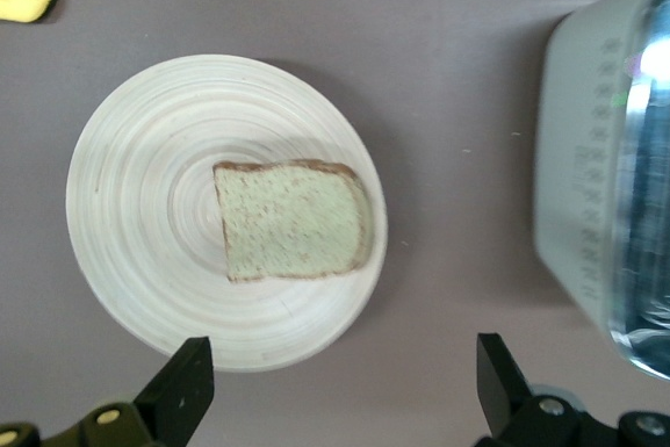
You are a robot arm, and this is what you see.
**Is the list [the toaster near (652, 211), the bread near (296, 221)] already sorted by image x from smallest to largest, with x growing rightward?**
No.

**If you number the objects in this photo along a horizontal line so that the toaster near (652, 211) gets a smaller number than the bread near (296, 221), do you start counting from the left or right?**
Right.

**Pulling the plate near (139, 236) toward the side edge of the photo it's closest to: left or right?**
Left.

**In a nearest-first ordering of the bread near (296, 221) and the toaster near (652, 211) by distance from the camera, would placing the toaster near (652, 211) second be wrong or correct?**
Wrong.

**A laser rangefinder at the camera fires one pulse that strikes both the toaster near (652, 211) and the bread near (296, 221). Does the reflection off the toaster near (652, 211) come back later?**
No.

